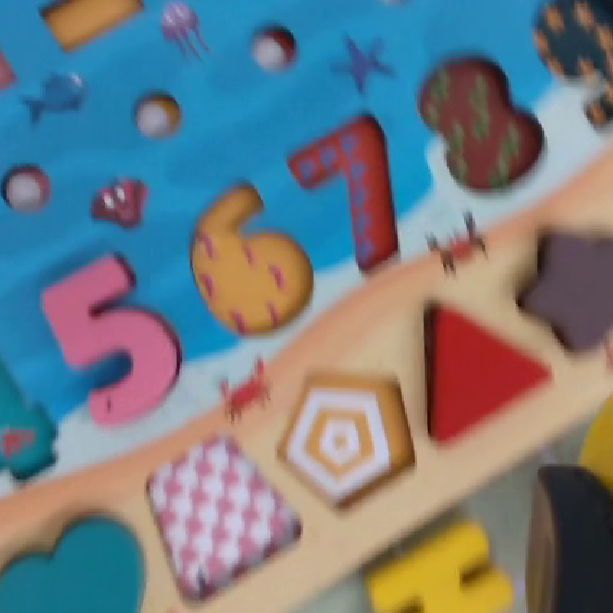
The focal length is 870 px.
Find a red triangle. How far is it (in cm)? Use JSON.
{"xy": [472, 371], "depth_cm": 23.1}
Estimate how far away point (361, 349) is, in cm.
23.1
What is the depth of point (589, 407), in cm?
23.8
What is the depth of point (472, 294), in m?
0.236
